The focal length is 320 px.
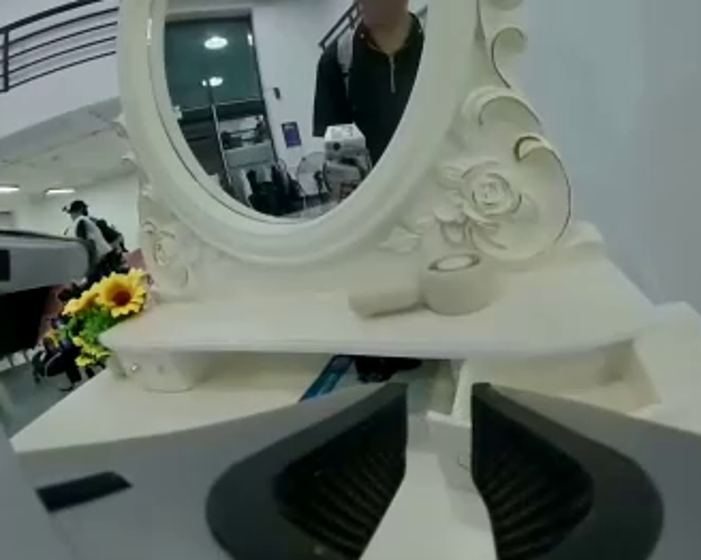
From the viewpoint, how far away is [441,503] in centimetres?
21.8

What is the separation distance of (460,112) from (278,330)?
0.990 ft

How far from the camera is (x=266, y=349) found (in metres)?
0.35

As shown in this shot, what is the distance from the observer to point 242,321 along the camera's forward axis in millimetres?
421

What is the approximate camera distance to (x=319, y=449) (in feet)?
0.24

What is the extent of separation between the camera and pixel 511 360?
0.23 m

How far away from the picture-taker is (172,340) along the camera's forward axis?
431 mm

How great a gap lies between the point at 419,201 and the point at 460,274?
4.12 inches

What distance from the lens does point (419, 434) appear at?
288 millimetres

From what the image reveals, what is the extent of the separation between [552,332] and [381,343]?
0.14 m

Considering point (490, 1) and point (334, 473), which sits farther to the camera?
point (490, 1)

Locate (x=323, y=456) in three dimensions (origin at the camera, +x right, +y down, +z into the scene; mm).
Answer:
(-7, 41, 74)

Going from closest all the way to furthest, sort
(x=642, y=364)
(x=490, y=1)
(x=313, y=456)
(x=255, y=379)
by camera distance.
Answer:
(x=313, y=456) < (x=642, y=364) < (x=490, y=1) < (x=255, y=379)

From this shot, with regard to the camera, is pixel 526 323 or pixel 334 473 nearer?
pixel 334 473

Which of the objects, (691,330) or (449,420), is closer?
(449,420)

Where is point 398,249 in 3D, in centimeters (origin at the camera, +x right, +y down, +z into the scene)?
(5.5, -3.5, 37.1)

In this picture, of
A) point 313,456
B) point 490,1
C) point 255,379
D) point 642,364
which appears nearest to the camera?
point 313,456

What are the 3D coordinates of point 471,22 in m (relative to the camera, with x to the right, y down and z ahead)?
(0.104, -0.245, 0.234)

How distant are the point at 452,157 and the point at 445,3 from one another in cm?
15.9

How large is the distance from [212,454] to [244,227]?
15.86 inches

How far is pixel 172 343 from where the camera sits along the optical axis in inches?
16.73

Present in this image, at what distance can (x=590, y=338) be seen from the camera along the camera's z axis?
19.5 centimetres

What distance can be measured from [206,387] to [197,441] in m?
0.46
